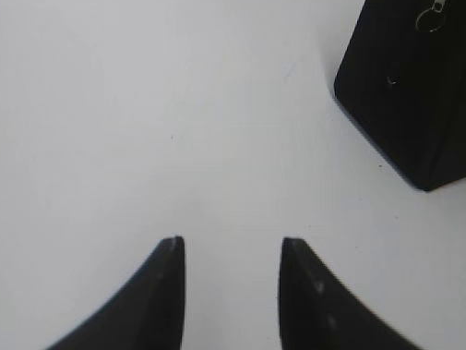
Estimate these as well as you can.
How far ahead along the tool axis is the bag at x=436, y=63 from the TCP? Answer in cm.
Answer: 26.3 centimeters forward.
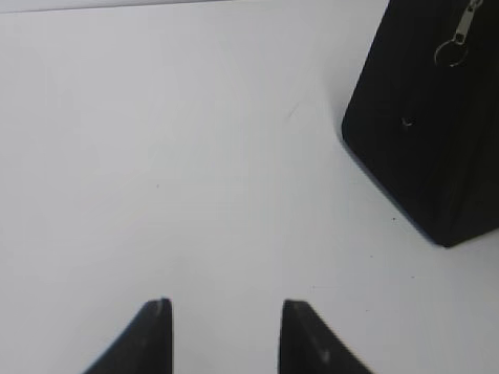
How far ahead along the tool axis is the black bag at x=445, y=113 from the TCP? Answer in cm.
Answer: 27.2 centimeters forward.
